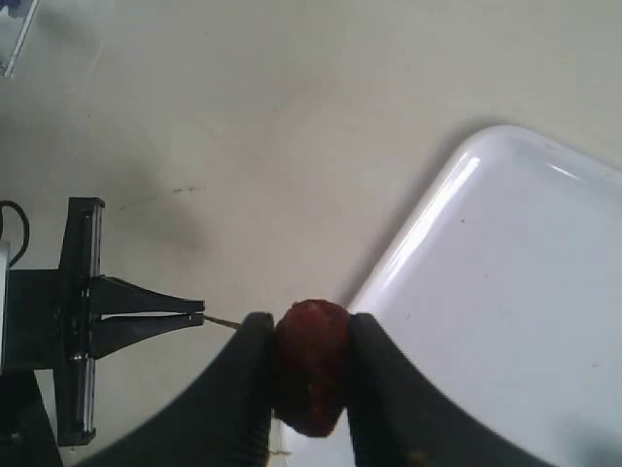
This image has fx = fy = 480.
The spot at pixel 154,153: how much farther than the spot at pixel 450,31? Looks like 9.0 in.
Which sits in front relative to the camera, the spot at pixel 322,380 or the spot at pixel 293,109? The spot at pixel 322,380 is the nearer one.
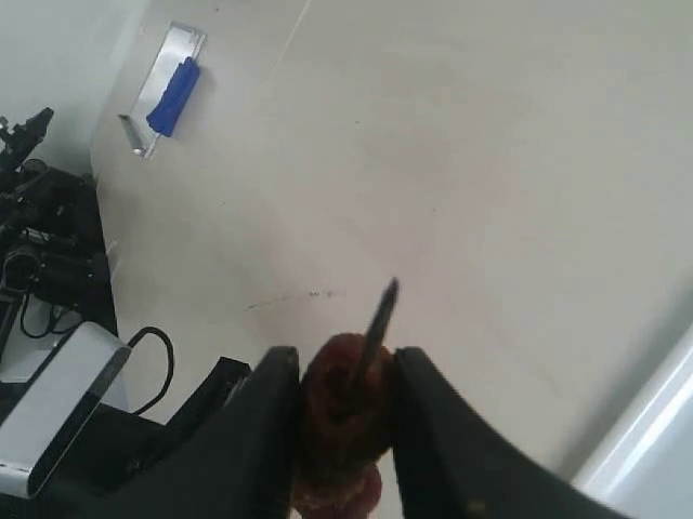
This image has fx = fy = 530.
The spot at pixel 579,453: how much farther than the spot at pixel 299,411? Looks like 6.3 in.
Which sits in front relative to the camera, the spot at pixel 538,112 or the spot at pixel 74,49? The spot at pixel 538,112 is the nearer one.
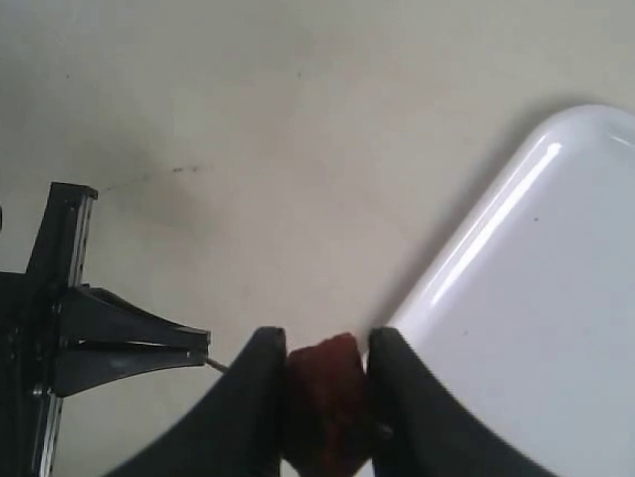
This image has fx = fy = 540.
The spot at pixel 108,217: how much farther than the spot at pixel 356,457? Looks like 17.4 in.
Which sits in front relative to the camera, the spot at pixel 189,88 or the spot at pixel 464,453? The spot at pixel 464,453 is the nearer one.
